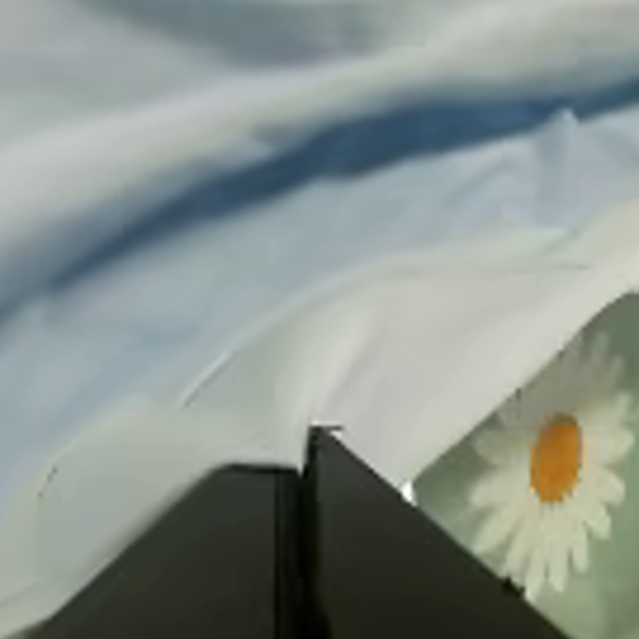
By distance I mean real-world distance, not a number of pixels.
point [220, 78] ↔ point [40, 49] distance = 0.060 m
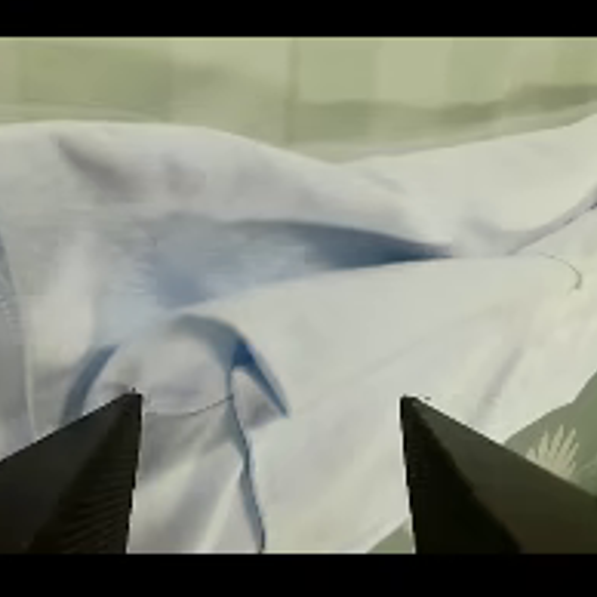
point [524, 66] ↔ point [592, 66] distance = 0.061 m
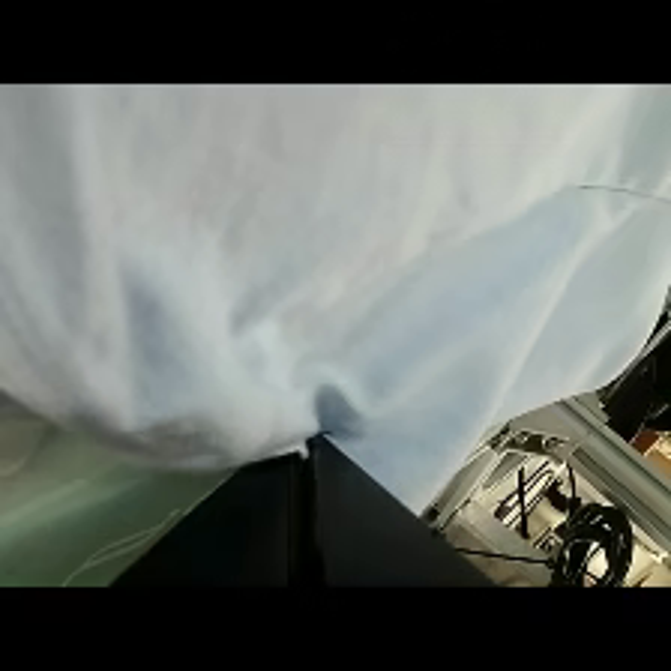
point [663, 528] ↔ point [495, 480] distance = 0.132 m
